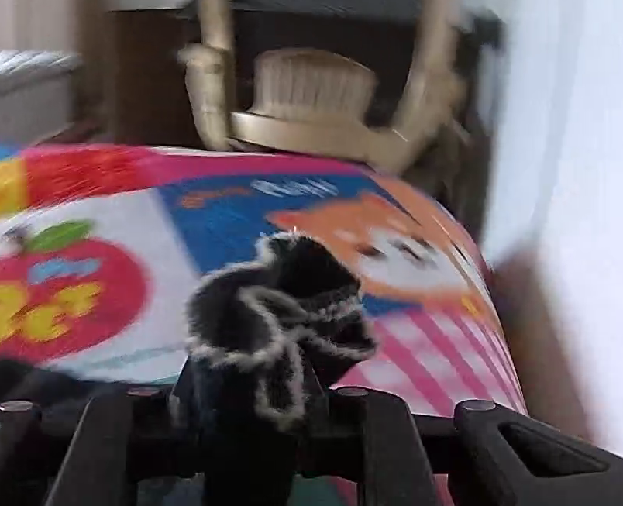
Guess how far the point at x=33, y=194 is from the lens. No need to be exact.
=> 36 cm
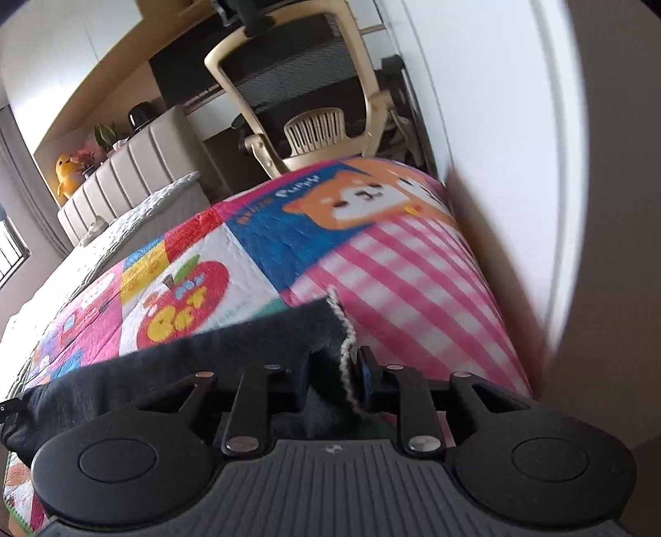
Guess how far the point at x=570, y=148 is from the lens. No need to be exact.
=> 9 cm
